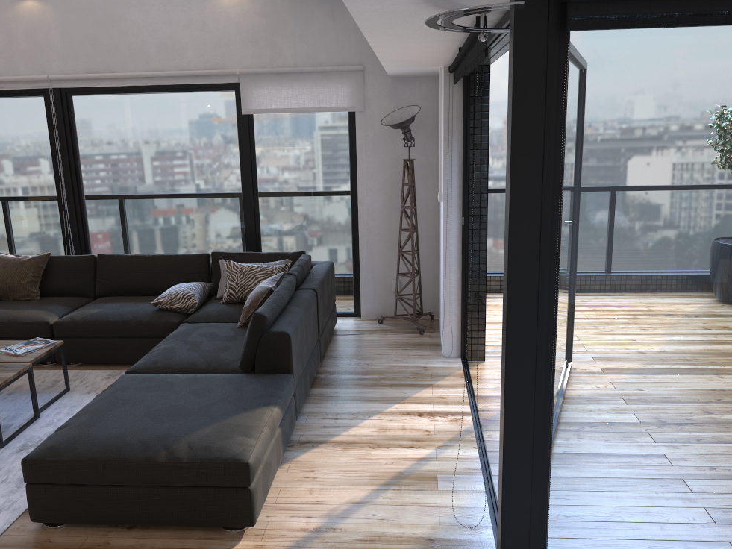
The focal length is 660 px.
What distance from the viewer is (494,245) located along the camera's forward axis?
22.2ft

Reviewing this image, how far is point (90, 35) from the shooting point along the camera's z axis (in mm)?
5530

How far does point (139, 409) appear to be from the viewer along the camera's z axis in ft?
10.4

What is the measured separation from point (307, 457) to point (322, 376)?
115 centimetres

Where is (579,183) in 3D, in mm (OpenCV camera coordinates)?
(662, -281, 2052)

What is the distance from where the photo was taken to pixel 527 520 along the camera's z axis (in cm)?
228

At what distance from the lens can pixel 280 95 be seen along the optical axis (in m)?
5.51

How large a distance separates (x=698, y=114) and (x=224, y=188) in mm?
4448

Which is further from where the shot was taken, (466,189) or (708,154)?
(466,189)

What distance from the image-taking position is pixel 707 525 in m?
2.28

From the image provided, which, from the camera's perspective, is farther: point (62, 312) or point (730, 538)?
point (62, 312)

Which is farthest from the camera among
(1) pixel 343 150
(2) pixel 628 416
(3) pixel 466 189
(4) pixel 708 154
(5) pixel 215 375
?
(1) pixel 343 150

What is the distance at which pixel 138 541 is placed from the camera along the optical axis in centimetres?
278

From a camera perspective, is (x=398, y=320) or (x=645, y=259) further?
(x=398, y=320)

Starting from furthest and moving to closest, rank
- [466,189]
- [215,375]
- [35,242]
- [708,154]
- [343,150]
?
[35,242], [343,150], [466,189], [215,375], [708,154]

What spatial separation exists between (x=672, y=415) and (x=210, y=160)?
4537 mm

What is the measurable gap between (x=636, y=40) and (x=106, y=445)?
2.55 m

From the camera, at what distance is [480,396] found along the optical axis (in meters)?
4.25

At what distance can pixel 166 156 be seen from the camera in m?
5.79

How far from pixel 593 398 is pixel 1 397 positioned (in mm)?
3810

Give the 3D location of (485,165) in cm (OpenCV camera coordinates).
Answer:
(82, -75, 455)

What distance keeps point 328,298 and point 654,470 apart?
10.6 feet

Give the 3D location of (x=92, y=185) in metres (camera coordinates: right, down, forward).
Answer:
(-2.43, -0.79, 5.90)
